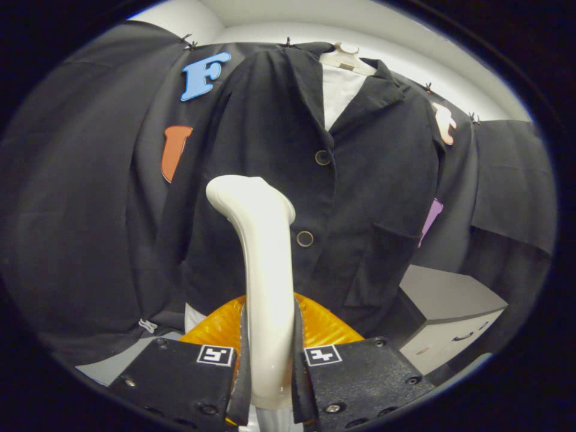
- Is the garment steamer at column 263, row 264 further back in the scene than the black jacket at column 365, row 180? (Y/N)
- N.
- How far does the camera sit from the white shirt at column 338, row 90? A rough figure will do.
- Roughly 25 centimeters.
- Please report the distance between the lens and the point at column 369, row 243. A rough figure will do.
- Roughly 25 centimeters.
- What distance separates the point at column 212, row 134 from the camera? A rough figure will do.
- Roughly 25 centimeters.
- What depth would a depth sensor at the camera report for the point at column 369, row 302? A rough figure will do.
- Roughly 26 centimeters.
